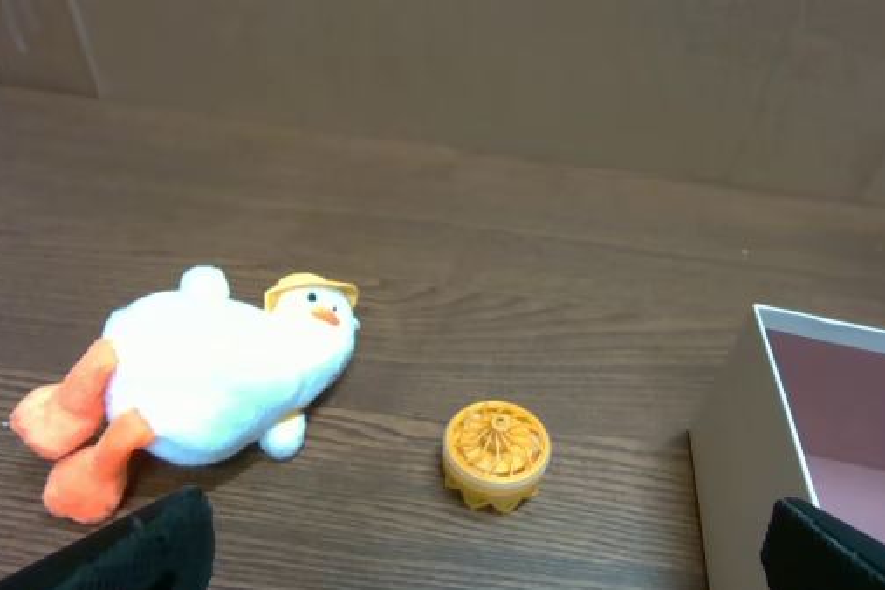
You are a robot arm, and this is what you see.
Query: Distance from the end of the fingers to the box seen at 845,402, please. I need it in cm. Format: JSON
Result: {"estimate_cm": 26.8}
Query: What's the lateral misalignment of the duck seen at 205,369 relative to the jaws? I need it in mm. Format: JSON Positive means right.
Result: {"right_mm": -120}
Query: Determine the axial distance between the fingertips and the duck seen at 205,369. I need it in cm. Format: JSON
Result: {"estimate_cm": 13.1}
